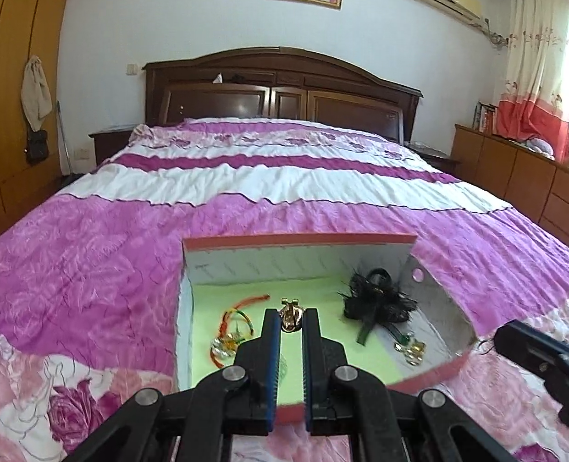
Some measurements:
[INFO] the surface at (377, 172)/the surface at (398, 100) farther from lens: the surface at (398, 100)
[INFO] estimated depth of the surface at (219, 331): 0.27 meters
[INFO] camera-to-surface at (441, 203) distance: 0.74 meters
